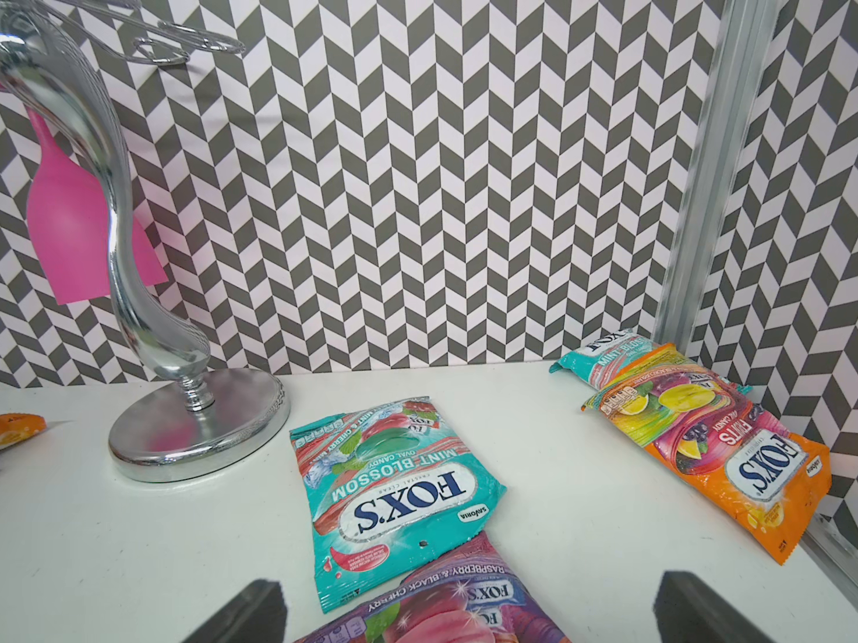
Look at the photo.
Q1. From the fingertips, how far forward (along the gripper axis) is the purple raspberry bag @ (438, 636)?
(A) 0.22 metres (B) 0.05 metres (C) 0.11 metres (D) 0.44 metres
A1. B

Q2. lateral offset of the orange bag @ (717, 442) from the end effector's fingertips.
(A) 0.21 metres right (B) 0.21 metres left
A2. A

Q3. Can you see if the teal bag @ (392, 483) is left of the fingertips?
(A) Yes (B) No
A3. A

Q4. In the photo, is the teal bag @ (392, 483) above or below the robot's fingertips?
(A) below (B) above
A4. B

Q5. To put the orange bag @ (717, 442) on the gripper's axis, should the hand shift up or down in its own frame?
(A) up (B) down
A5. B

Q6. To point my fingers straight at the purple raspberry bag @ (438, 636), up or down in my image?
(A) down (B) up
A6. A

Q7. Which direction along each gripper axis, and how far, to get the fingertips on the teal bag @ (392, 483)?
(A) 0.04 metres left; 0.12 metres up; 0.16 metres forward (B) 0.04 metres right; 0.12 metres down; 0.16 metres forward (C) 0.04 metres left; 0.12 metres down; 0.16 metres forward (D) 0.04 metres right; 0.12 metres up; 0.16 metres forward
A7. C

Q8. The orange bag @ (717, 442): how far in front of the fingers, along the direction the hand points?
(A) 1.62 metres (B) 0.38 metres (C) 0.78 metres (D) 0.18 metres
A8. D

